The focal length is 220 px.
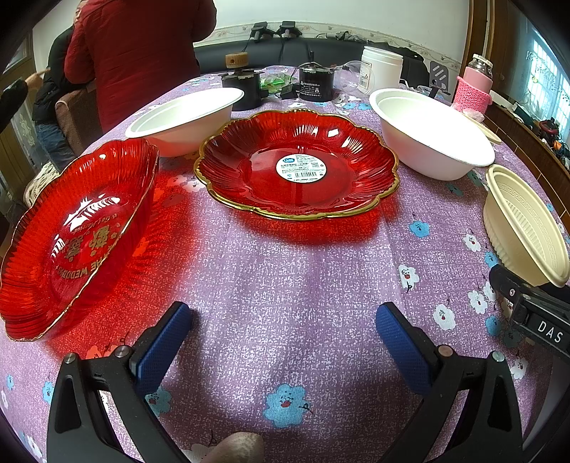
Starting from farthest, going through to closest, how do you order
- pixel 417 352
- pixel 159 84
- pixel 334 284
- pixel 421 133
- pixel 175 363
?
pixel 159 84, pixel 421 133, pixel 334 284, pixel 175 363, pixel 417 352

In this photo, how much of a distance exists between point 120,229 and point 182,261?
0.240 feet

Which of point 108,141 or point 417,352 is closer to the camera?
point 417,352

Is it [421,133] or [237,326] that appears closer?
[237,326]

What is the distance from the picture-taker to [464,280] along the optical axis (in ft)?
0.390

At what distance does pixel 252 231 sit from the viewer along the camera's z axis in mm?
145

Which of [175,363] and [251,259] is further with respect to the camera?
[251,259]

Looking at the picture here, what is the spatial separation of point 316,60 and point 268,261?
1.395 meters

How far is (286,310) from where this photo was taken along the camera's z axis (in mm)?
113

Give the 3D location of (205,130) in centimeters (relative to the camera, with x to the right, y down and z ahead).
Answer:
(-7.2, -9.9, 17.2)

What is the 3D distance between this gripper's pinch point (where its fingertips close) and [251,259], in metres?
0.030

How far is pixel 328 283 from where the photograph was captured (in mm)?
123

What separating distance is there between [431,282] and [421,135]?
20.2 centimetres

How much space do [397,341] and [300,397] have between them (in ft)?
0.172

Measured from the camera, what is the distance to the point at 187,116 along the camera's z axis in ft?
0.723

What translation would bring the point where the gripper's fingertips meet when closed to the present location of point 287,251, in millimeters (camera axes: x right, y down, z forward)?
(2, -28, 5)

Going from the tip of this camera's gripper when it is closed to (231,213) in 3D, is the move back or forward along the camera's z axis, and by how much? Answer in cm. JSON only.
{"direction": "forward", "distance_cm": 2.4}

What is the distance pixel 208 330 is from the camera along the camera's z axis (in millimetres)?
105

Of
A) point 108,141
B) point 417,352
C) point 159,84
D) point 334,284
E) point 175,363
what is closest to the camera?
point 417,352

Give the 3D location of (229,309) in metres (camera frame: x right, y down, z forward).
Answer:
(-0.030, 0.038, 0.113)

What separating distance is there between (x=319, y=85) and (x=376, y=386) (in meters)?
0.374

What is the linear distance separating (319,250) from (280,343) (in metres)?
0.061

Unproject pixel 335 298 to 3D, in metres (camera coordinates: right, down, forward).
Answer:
(0.028, 0.033, 0.117)

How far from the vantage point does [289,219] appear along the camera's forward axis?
11.7cm

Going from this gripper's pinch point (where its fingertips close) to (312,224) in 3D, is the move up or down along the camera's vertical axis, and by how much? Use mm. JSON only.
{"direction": "up", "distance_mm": 45}

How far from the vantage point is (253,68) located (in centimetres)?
102.8

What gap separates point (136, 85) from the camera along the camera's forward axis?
0.420 m
